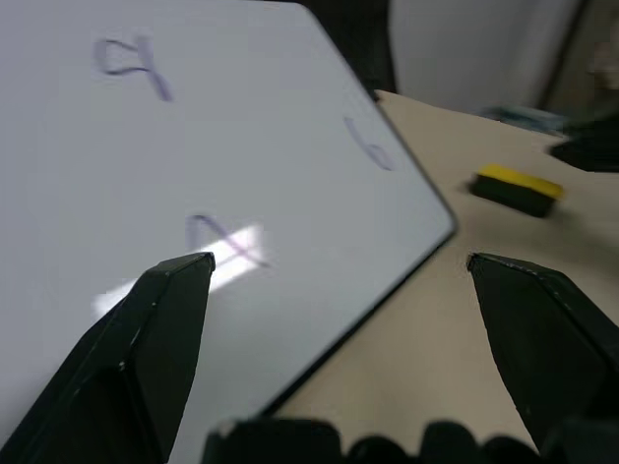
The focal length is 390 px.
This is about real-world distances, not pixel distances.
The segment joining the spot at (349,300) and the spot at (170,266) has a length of 0.12 m.
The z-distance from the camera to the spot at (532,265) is 0.08 m.
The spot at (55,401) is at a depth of 0.05 m.
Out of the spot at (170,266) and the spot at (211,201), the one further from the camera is the spot at (211,201).
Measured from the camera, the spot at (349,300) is 0.19 m away.
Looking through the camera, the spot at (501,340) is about 0.09 m away.
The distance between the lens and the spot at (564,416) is 0.07 m.
